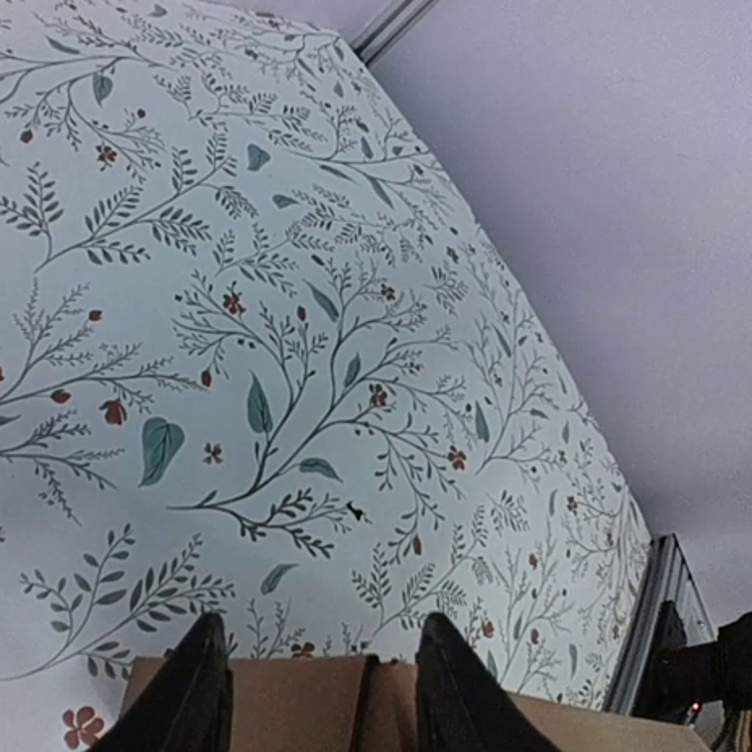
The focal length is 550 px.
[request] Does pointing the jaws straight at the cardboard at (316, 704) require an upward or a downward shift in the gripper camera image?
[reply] down
